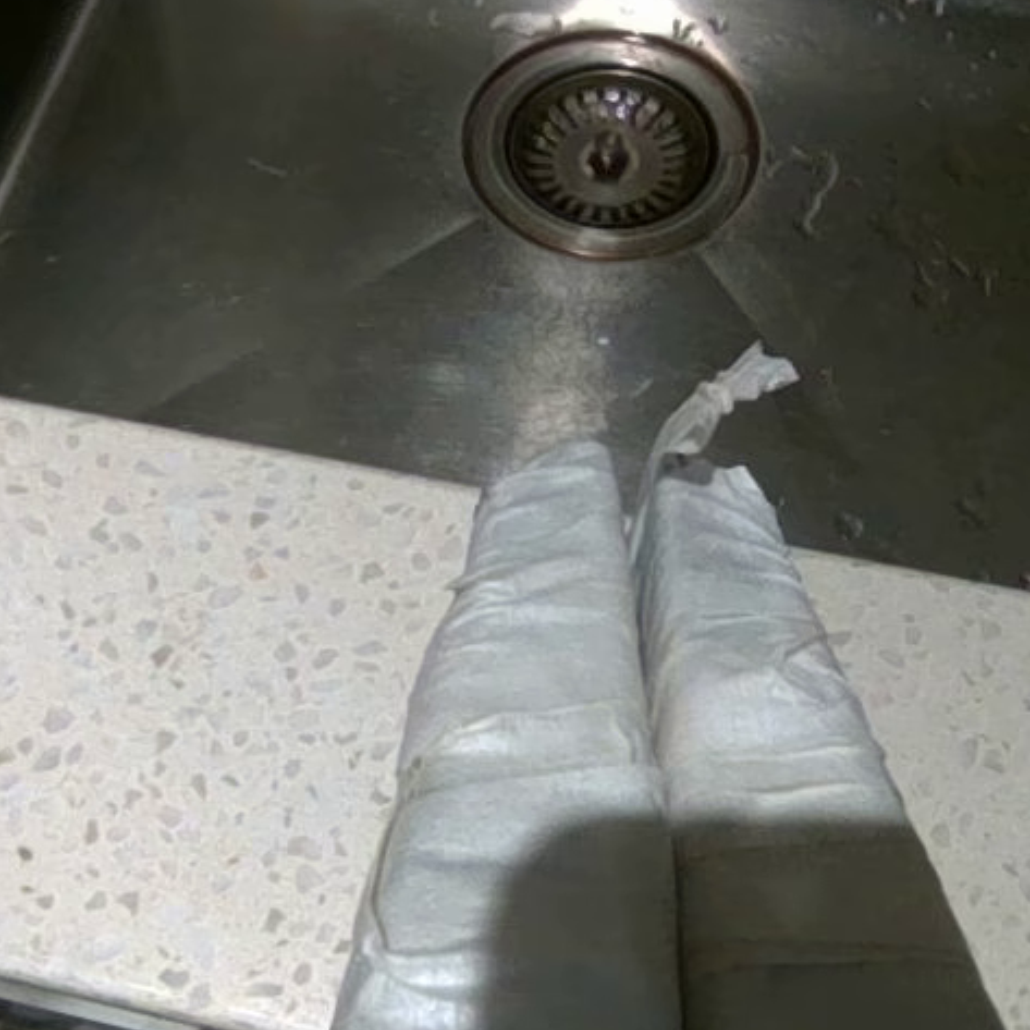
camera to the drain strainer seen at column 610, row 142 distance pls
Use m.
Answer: The camera is 0.557 m from the drain strainer seen at column 610, row 142.
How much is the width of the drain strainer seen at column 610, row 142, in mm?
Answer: About 114 mm across.
